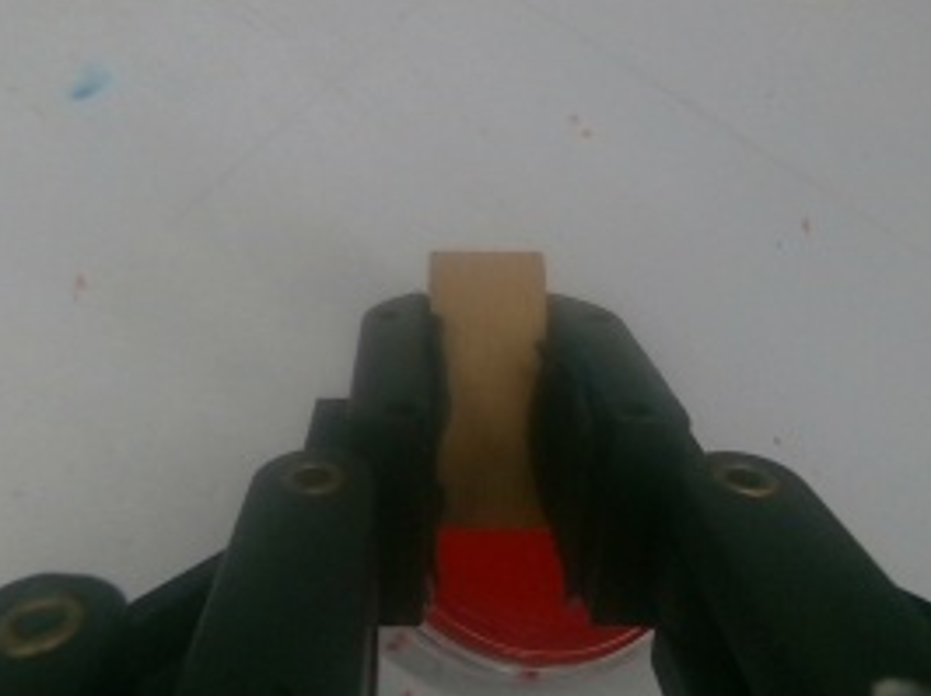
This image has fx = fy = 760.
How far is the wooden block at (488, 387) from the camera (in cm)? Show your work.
Actual size ≈ 3.6 cm
Edges: (488, 253), (488, 526)
Size in the image = 526 - 253 = 273 px
Distance = focal length · actual size / size in the image = 760 · 3.6 / 273 = 10.0 cm
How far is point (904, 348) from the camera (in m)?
0.214
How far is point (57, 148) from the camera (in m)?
0.193
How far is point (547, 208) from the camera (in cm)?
21.2
